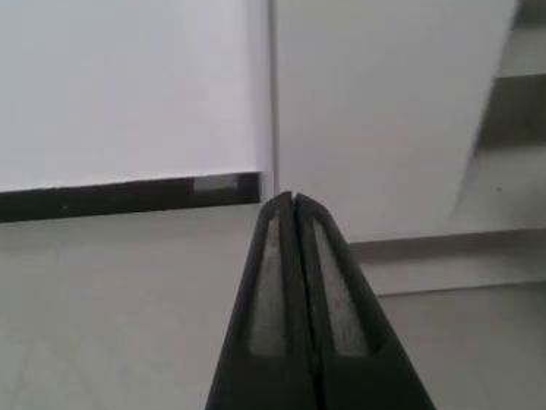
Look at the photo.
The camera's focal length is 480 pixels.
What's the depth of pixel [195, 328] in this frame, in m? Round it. 0.66
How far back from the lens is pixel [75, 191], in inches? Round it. 31
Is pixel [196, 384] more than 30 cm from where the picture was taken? yes
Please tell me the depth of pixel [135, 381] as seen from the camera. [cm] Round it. 60
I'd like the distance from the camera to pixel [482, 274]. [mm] 722
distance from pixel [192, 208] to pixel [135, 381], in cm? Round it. 32
